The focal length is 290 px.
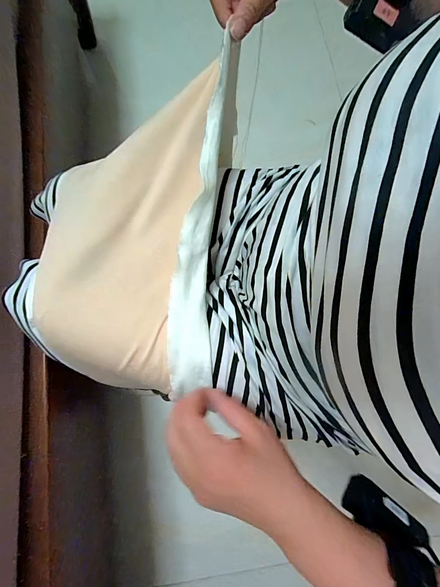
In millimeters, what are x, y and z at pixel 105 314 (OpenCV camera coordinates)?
(-122, 22, 308)

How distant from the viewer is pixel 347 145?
18.4 cm

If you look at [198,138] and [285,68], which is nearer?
[198,138]

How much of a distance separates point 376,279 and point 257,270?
0.152 m

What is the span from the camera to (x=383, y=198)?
158 mm

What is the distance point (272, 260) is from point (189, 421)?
0.536 feet

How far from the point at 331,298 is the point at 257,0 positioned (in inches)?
11.61

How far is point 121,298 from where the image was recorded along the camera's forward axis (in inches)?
12.27

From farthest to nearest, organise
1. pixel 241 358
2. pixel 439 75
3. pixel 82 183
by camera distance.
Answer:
pixel 82 183, pixel 241 358, pixel 439 75

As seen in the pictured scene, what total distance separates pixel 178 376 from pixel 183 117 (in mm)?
278

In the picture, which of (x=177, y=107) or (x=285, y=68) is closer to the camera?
(x=177, y=107)

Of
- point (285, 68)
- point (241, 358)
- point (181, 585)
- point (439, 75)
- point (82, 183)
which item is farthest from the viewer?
point (181, 585)

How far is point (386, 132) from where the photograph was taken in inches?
6.55

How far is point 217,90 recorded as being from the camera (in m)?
0.287

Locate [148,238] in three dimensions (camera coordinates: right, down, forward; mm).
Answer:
(-81, -63, 328)

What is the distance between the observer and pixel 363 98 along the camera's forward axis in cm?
18.3

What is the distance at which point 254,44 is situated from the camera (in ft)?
1.093

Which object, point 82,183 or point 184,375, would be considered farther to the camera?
point 82,183

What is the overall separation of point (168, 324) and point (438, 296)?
231 mm

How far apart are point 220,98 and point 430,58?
0.187 meters

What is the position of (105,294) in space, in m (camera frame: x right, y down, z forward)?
(-0.123, 0.001, 0.311)

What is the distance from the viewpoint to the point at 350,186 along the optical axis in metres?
0.175

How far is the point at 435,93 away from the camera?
15.4 centimetres
